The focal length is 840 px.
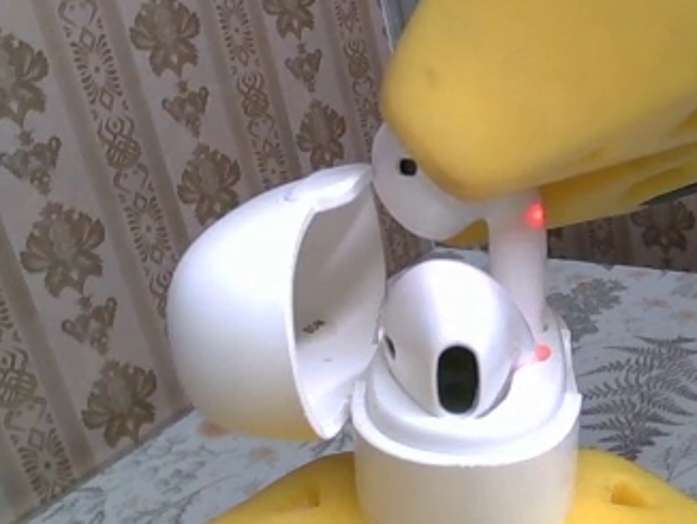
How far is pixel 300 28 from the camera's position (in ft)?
2.65

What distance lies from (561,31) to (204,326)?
3.9cm

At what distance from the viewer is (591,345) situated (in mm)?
652

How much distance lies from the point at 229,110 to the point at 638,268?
40.3cm

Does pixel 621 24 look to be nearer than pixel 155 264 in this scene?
Yes

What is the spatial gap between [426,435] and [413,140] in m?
0.03

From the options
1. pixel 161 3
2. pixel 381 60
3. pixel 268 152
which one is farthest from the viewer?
pixel 381 60

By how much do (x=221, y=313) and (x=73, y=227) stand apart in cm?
63.3

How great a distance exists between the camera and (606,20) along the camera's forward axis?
6.7 cm

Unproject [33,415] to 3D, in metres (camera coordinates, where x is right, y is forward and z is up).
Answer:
(-0.234, 0.662, -0.114)

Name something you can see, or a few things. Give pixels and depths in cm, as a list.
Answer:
- stem (518,264): 8.3 cm
- white charging case (462,514): 6.8 cm

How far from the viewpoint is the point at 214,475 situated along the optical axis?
0.62m

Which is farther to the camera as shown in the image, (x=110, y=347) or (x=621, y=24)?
(x=110, y=347)

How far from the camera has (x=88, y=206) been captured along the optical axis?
0.68 meters

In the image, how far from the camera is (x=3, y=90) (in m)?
0.62

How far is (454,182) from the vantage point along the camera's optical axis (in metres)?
0.08

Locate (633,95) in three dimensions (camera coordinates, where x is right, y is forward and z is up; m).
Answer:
(0.024, 0.068, 0.014)

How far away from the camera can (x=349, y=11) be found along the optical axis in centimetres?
85.1
